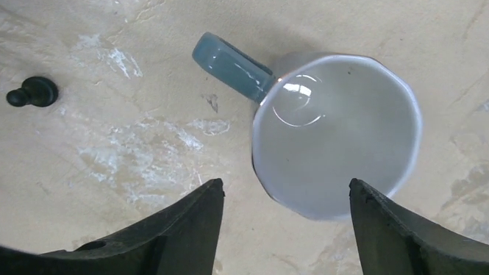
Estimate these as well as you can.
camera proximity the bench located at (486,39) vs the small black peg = The small black peg
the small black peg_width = 19 millimetres
